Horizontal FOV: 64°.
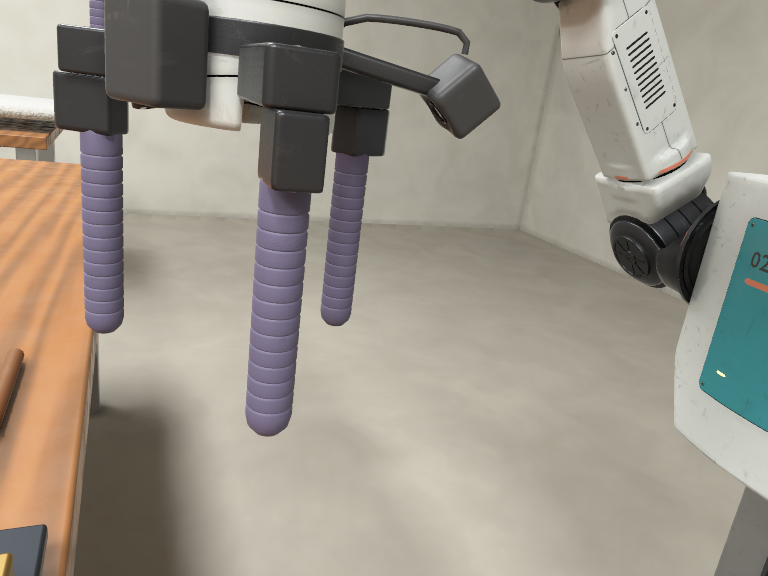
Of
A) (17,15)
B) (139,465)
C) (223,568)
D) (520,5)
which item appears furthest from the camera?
(520,5)

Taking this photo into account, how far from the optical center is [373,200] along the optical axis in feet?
17.168

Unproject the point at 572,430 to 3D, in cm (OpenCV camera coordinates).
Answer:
(69.7, 52.7, 225.1)

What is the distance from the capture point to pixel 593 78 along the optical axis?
0.658 meters

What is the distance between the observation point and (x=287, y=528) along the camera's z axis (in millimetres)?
1570

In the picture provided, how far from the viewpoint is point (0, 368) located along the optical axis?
2.032 feet

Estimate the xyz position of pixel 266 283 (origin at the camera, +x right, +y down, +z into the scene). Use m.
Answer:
(-0.039, -0.001, 0.201)

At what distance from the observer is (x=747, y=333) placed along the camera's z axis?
2.011 feet

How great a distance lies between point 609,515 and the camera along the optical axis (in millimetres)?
1793

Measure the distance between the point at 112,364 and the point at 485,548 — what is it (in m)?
1.513

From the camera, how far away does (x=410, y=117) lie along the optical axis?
510.9cm

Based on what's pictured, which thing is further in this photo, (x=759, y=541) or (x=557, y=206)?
(x=557, y=206)

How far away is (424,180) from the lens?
5.350m

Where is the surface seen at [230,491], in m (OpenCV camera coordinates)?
(-0.424, 0.562, 1.680)

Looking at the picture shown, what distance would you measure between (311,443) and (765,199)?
1.595 m

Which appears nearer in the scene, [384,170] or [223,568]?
[223,568]

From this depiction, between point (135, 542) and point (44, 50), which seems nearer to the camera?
point (135, 542)

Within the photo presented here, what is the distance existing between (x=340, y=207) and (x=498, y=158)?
5472 millimetres

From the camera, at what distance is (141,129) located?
14.378 feet

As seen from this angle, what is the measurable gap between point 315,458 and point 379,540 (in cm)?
38.7

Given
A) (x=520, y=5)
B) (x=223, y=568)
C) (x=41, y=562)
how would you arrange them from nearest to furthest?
(x=41, y=562), (x=223, y=568), (x=520, y=5)

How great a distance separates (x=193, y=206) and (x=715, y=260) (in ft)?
14.645

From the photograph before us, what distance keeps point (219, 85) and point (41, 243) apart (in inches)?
38.03
